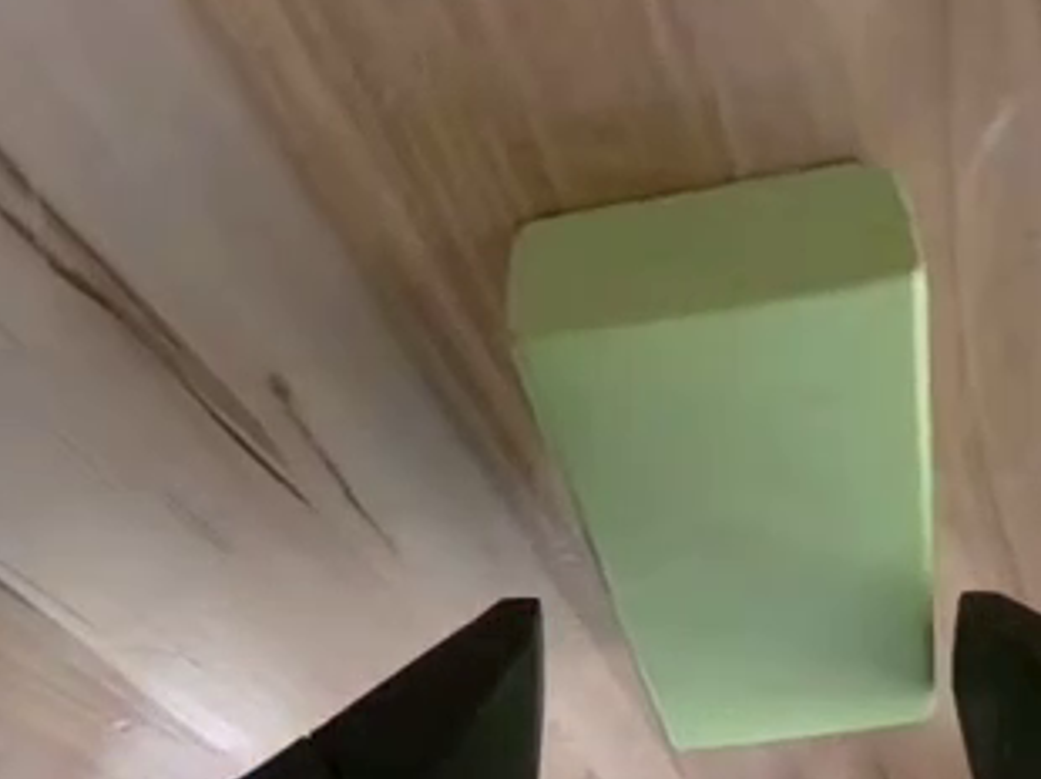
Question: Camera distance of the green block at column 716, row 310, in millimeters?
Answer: 76mm

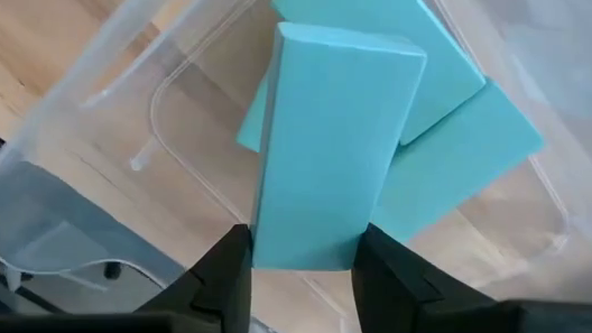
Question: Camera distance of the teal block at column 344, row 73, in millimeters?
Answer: 72mm

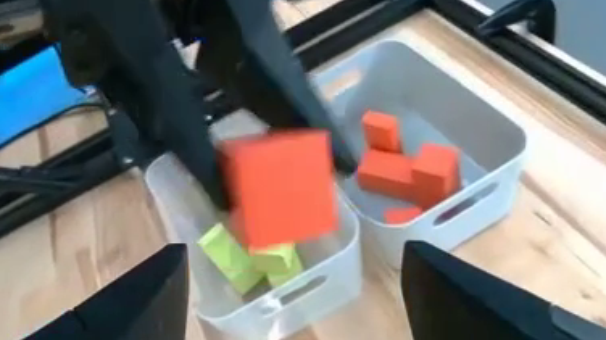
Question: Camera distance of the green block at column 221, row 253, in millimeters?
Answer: 487mm

